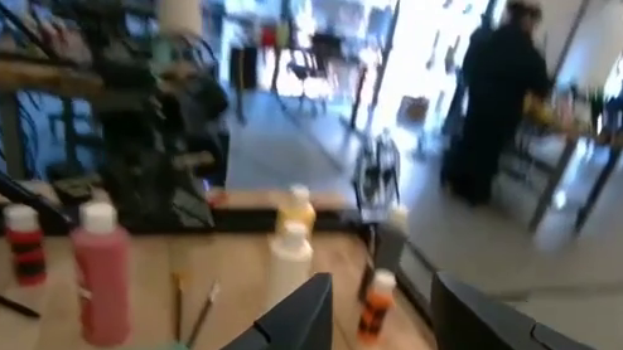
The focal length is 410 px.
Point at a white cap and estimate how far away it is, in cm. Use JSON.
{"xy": [97, 213], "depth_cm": 40.6}
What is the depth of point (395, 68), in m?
4.661
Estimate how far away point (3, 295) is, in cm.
49.2
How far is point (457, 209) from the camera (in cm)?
342.2
